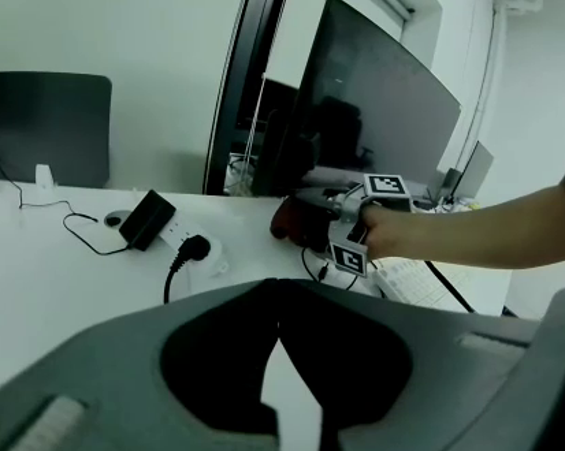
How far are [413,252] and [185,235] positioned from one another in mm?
324

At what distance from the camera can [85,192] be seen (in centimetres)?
34.7

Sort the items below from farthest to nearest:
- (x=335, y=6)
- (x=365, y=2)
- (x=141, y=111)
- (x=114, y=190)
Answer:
1. (x=365, y=2)
2. (x=141, y=111)
3. (x=114, y=190)
4. (x=335, y=6)

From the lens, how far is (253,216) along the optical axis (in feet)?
1.606

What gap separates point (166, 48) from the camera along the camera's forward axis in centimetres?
38.7

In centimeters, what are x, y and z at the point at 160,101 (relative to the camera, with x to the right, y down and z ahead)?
(-35.8, -34.4, 47.1)

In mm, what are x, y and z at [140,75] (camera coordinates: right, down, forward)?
(-400, -394, 400)

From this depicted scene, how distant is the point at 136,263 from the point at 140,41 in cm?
57.0

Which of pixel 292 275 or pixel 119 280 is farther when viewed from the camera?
pixel 292 275

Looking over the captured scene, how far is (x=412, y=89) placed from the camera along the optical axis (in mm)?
361

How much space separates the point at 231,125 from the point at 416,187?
0.692 metres

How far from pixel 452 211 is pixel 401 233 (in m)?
1.170

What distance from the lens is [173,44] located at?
15.26 inches

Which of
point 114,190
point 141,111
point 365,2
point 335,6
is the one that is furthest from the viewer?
point 365,2

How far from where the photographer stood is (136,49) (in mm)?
353

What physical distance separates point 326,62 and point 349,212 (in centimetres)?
24.3

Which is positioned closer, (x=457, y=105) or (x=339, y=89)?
(x=339, y=89)

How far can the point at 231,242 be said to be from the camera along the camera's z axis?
395 millimetres

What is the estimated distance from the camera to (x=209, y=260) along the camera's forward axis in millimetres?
290

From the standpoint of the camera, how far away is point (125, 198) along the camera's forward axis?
0.387 metres

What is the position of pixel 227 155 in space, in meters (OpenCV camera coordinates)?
(-0.212, -0.267, 0.743)

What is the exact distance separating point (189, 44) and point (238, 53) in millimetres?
191
